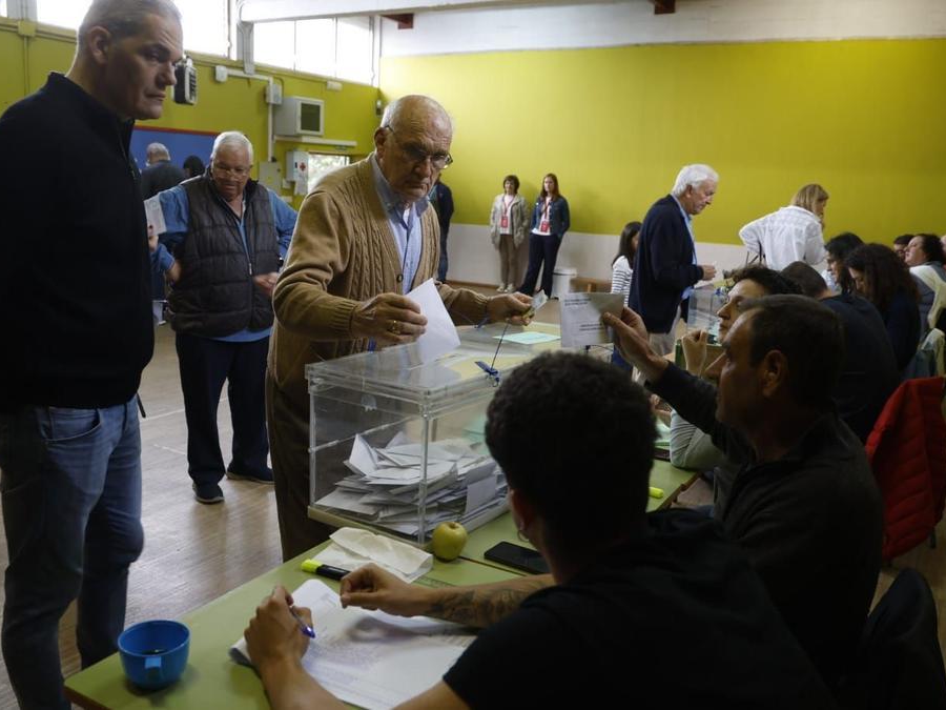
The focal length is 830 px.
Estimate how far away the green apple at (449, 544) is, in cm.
167.7
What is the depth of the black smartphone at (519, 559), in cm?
168.9
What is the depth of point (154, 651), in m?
1.244
